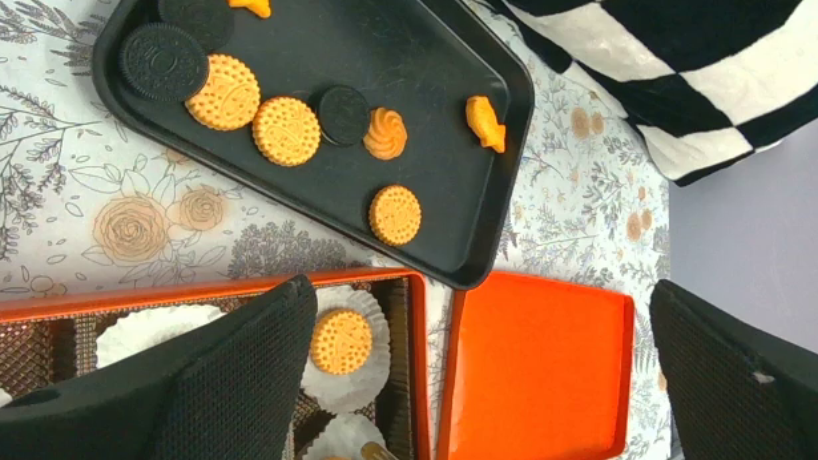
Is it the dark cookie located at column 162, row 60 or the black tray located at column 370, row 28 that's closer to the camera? The dark cookie
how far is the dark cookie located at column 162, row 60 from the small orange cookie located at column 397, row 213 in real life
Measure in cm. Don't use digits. Twenty centimetres
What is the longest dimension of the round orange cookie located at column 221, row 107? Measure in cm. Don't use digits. Five centimetres
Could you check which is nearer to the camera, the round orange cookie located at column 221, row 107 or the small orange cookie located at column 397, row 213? The round orange cookie
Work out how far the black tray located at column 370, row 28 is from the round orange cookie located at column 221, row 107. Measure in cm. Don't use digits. Fifteen centimetres
